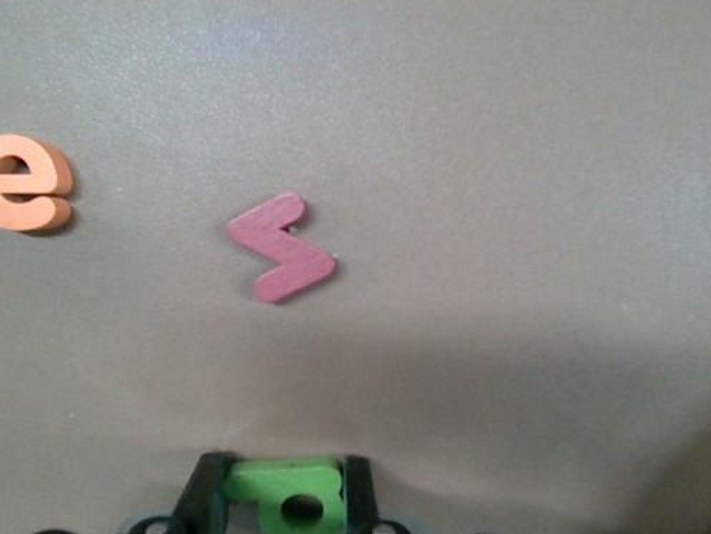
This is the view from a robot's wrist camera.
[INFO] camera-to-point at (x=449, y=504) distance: 16 cm
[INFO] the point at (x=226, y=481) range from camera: 15 cm
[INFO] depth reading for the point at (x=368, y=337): 15 cm
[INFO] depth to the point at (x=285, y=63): 15 cm
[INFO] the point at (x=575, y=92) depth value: 15 cm
